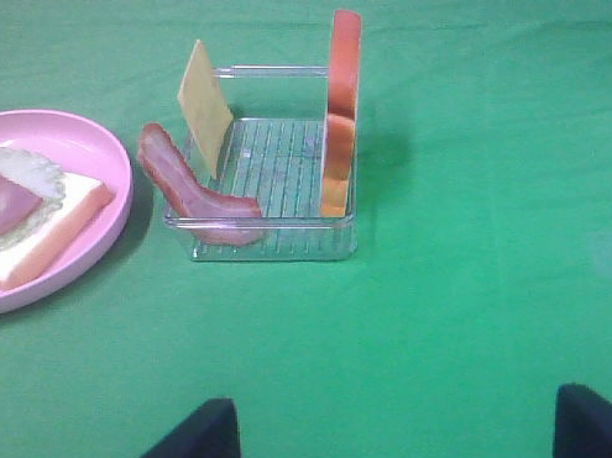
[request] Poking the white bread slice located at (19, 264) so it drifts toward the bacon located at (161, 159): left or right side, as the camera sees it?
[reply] left
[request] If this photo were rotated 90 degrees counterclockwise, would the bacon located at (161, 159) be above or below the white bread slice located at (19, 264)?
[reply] above
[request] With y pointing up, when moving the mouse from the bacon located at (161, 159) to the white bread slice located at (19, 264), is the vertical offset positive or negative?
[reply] negative
